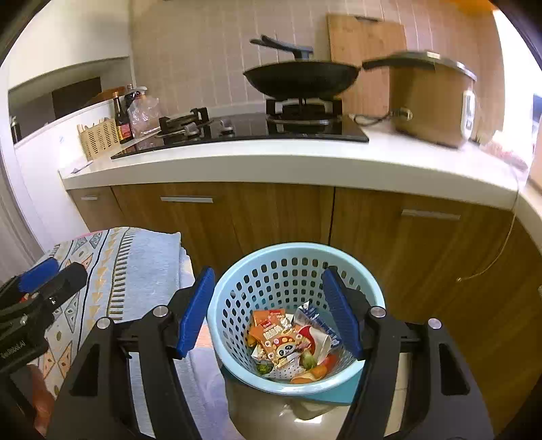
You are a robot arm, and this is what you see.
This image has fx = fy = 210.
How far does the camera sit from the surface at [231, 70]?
72.2 cm.
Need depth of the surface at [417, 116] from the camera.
36.4 cm.
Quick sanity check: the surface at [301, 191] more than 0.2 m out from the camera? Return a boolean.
True
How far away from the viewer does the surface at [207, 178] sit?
36.9 cm.
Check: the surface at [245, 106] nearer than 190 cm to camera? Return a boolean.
True
